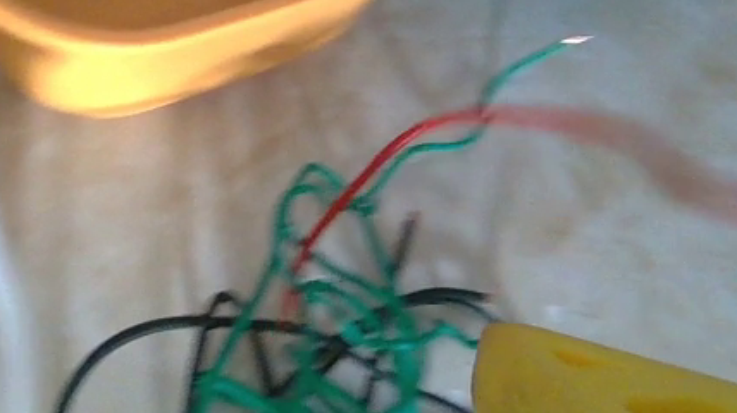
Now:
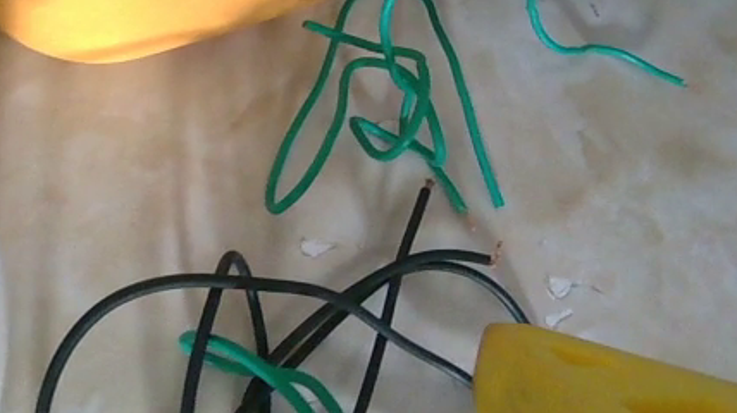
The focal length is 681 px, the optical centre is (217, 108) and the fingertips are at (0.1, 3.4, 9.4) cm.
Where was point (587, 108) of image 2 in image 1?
[573, 140]
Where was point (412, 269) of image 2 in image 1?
[407, 304]
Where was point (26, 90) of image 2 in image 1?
[46, 142]
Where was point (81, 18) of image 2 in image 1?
[92, 79]
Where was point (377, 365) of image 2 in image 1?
[376, 398]
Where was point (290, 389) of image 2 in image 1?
out of view
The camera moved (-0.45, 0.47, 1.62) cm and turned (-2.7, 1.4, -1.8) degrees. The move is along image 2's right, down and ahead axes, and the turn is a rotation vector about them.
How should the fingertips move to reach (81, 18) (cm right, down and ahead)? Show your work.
Match in image 1: (92, 79)
Lens distortion: small
With the camera's turn undone = (92, 79) rotated by (2.7, -1.4, 1.8) degrees = (76, 42)
Disparity in y = 42 − 18 = 24 px
Pixels from centre = 42 − 108 = -66 px
Depth = (focal length × move down − pixels from centre × move ahead) / disparity = (681 × 0.47 − (-66) × 1.62) / 24 = (320.07 − (-106.92)) / 24 = 426.99 / 24 = 17.8 cm
Right of the camera = (x − centre x) × depth / focal length = (81 − 217) × 17.8 / 681 = -3.6 cm
Down from the camera = (y − centre y) × depth / focal length = (18 − 108) × 17.8 / 681 = -2.4 cm
Offset = (right, down, depth) − fingertips = (-3.6, -2.4, 17.8) − (0.1, 3.4, 9.4) = (-3.7, -5.8, 8.4) cm
Between the fingers? no
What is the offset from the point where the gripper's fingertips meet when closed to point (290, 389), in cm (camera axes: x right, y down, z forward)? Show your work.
Match in image 1: out of view, so can't triangulate
Depth by eye ≈ 17.6 cm
Right of the camera = (x − centre x) × depth / focal length = (290 − 217) × 17.6 / 681 = 1.9 cm
Down from the camera = (y − centre y) × depth / focal length = (389 − 108) × 17.6 / 681 = 7.3 cm
Offset = (right, down, depth) − fingertips = (1.9, 7.3, 17.6) − (0.1, 3.4, 9.4) = (1.8, 3.9, 8.2) cm
Between the fingers? no
